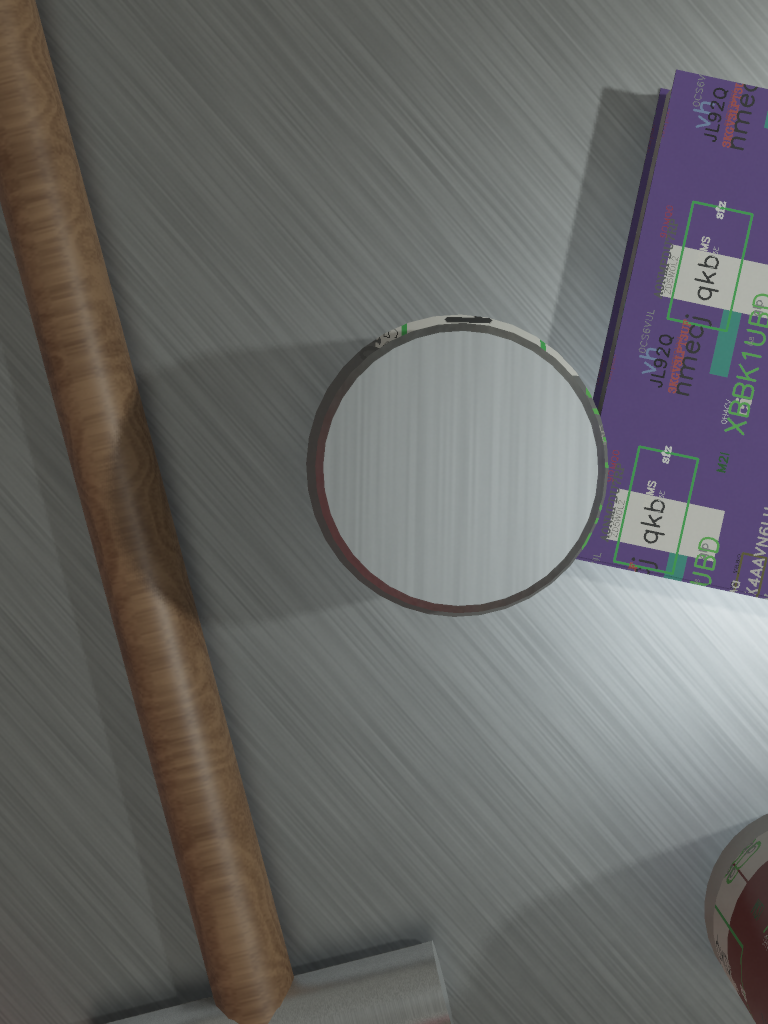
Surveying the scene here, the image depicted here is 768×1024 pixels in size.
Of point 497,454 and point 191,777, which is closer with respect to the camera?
point 497,454

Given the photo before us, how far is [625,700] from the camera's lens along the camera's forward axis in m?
0.523

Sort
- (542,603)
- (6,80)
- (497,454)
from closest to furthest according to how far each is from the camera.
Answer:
(497,454) → (6,80) → (542,603)

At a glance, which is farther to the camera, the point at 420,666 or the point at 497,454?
the point at 420,666

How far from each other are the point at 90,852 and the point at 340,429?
0.188 metres

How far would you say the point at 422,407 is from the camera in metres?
0.409

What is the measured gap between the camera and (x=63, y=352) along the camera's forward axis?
0.492 m

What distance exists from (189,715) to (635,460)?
14.8 cm

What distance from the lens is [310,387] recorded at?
0.518m

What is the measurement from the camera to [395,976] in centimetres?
50.4

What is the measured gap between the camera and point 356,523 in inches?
16.16

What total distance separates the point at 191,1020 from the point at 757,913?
168 mm

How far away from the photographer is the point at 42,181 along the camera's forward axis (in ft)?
1.605

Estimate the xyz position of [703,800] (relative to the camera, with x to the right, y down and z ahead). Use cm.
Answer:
(9.7, 8.8, 52.4)

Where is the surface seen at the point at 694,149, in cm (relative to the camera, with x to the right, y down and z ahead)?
(8.8, -10.2, 48.5)

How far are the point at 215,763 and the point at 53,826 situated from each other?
6.2cm

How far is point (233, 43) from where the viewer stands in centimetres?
51.2

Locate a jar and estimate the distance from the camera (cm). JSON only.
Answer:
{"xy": [457, 465], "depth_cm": 41.0}
